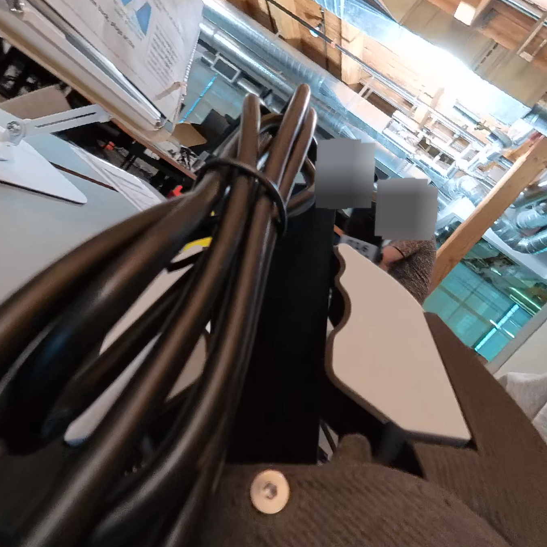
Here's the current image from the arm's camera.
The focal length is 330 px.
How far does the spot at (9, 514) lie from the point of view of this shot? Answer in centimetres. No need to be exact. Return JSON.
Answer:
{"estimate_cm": 5}
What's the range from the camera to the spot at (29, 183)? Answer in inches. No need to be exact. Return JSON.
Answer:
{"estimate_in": 14}
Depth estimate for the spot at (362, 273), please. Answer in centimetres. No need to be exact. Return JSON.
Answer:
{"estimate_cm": 11}
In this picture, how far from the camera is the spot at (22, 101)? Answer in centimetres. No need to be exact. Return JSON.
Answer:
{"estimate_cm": 215}
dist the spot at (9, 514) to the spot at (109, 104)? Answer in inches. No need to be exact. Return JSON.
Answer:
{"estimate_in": 15}
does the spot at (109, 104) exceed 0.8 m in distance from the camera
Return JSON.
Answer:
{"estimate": false}
